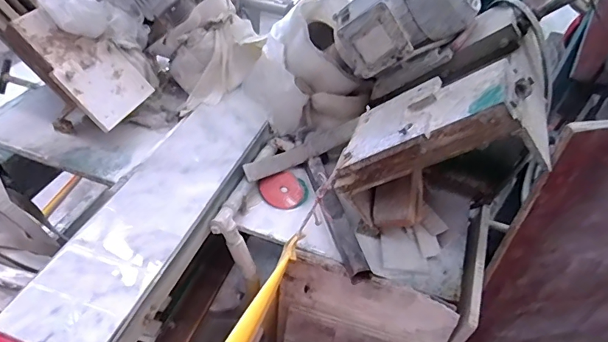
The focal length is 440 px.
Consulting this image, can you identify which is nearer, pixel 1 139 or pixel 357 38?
pixel 357 38

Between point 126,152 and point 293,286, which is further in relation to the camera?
point 126,152

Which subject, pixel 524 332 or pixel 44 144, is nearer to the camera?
pixel 44 144

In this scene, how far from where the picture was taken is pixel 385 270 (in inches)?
30.17

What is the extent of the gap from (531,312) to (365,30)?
68.4cm

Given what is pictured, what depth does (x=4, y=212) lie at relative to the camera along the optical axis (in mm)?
945

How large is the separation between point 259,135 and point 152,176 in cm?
23.2

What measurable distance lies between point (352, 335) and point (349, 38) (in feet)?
1.753

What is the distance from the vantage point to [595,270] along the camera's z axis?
0.888 metres

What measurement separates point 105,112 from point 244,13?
115.0 cm

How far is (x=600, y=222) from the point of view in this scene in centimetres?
79.0

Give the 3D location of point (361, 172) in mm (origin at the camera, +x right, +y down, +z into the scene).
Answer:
(91, 3, 714)

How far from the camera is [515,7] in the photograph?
2.565 ft

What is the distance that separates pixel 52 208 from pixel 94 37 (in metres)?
0.898

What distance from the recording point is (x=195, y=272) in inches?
34.86

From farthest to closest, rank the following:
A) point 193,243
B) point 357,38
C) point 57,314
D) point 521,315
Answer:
point 521,315
point 357,38
point 193,243
point 57,314

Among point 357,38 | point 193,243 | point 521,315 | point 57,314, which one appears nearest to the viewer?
point 57,314

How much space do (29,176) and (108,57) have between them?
47.4 cm

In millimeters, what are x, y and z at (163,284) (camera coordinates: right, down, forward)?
(-208, 167, 625)

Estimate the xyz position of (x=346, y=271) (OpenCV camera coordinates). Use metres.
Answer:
(0.070, 0.174, 0.750)

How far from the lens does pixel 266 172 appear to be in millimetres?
860

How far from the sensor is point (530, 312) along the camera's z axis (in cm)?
94.3

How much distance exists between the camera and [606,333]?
1.137 meters
